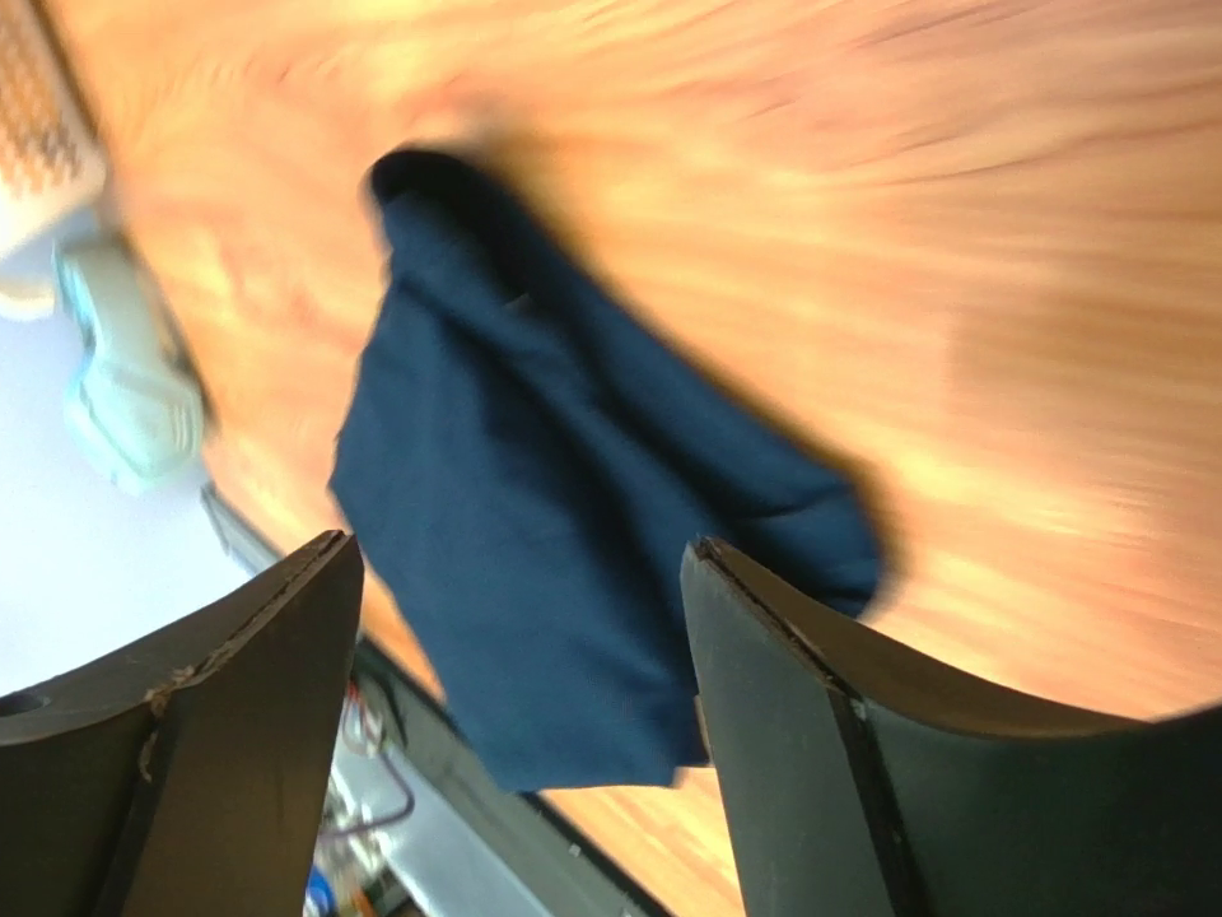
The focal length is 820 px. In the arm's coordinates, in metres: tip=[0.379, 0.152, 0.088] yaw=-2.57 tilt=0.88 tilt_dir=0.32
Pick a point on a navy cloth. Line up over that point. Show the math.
Navy cloth: at (550, 456)
Going straight down, the gripper lands at: (775, 391)
Offset right in the image: about -0.055 m
Offset up in the image: about -0.042 m
Image right, in the arm's axes = (cos(yaw), sin(yaw)) = (cos(-2.57), sin(-2.57)) = (-0.841, -0.541)
Image up, in the arm's axes = (-sin(yaw), cos(yaw)) = (0.541, -0.841)
Move = offset right * image right + offset up * image up = -0.055 * (-0.841, -0.541) + (-0.042) * (0.541, -0.841) = (0.024, 0.065) m
New position = tip + move = (0.379, 0.152) + (0.024, 0.065) = (0.403, 0.217) m
Length of the move = sqrt(0.024^2 + 0.065^2) = 0.069 m
Lined up before the move (within 0.02 m)? 0.069 >= 0.02, so no
